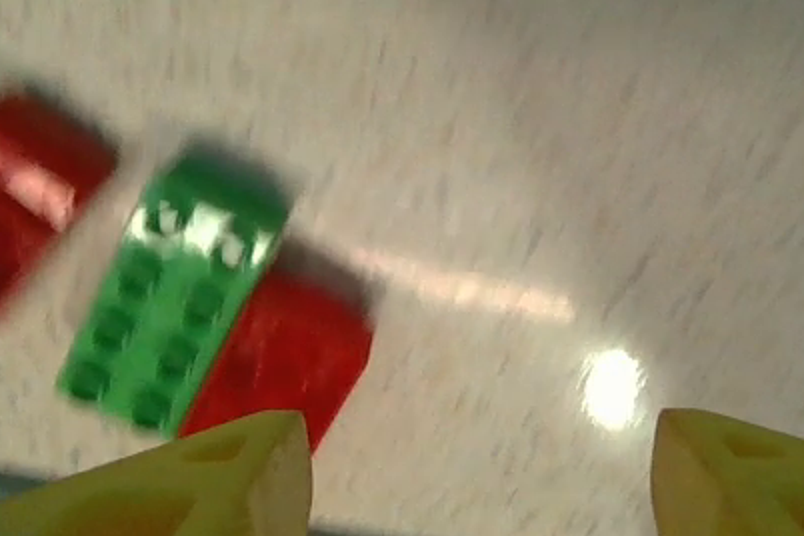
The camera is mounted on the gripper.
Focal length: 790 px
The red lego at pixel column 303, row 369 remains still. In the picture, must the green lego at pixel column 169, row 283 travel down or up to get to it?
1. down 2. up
1.
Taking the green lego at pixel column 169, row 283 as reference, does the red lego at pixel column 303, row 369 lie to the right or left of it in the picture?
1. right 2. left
1.
